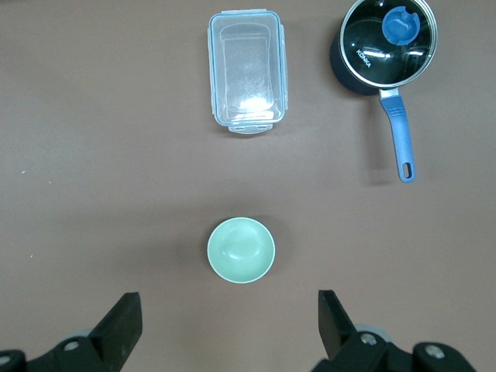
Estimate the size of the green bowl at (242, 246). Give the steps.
Actual span: about 13.4 cm
Edges: (217, 273), (264, 226)
Apparent span = sqrt((264 - 217)^2 + (273 - 226)^2) = 66 px
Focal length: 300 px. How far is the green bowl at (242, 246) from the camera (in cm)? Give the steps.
Distance = focal length * actual span / apparent span = 300 * 13.4 / 66 = 60.9 cm
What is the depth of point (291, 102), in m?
0.612
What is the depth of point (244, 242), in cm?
63.5
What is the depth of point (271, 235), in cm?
63.9
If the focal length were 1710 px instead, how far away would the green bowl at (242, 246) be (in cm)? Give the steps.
Distance = focal length * actual span / apparent span = 1710 * 13.4 / 66 = 347.2 cm
